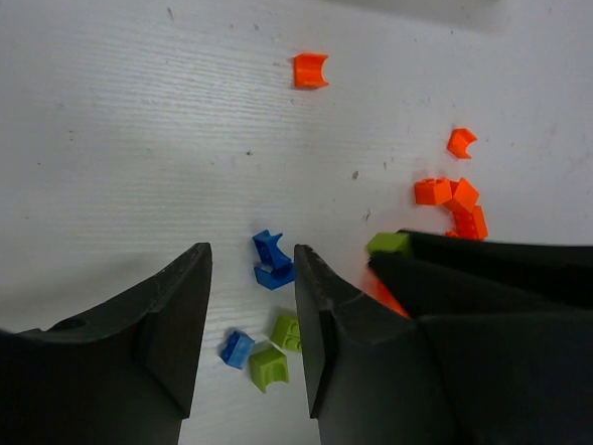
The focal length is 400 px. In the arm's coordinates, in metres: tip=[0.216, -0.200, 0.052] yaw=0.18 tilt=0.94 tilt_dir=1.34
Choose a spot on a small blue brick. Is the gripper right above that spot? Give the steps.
Small blue brick: pixel (236, 353)
Spot straight below the gripper: (211, 237)
Gap right in the image ≈ 0.009 m
Gap up in the image ≈ -0.060 m
Image right, in the arm's axes = (cos(yaw), sin(yaw)) = (cos(0.18), sin(0.18)) = (0.984, 0.179)
Image up, in the arm's axes = (-sin(yaw), cos(yaw)) = (-0.179, 0.984)
Move = gap right * image right + gap up * image up = 0.009 * (0.984, 0.179) + (-0.060) * (-0.179, 0.984) = (0.020, -0.057) m
New position = tip + move = (0.216, -0.200) + (0.020, -0.057) = (0.236, -0.257) m
Length of the move = sqrt(0.020^2 + (-0.057)^2) = 0.060 m
Lined up (within 0.02 m)? 0.060 >= 0.02, so no
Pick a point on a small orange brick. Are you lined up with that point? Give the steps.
Small orange brick: pixel (430, 190)
Spot straight below the gripper: (211, 237)
Gap right in the image ≈ 0.141 m
Gap up in the image ≈ 0.022 m
Image right, in the arm's axes = (cos(yaw), sin(yaw)) = (cos(0.18), sin(0.18)) = (0.984, 0.179)
Image up, in the arm's axes = (-sin(yaw), cos(yaw)) = (-0.179, 0.984)
Move = gap right * image right + gap up * image up = 0.141 * (0.984, 0.179) + 0.022 * (-0.179, 0.984) = (0.135, 0.047) m
New position = tip + move = (0.216, -0.200) + (0.135, 0.047) = (0.351, -0.153) m
Length of the move = sqrt(0.135^2 + 0.047^2) = 0.143 m
Lined up (within 0.02 m)? 0.143 >= 0.02, so no
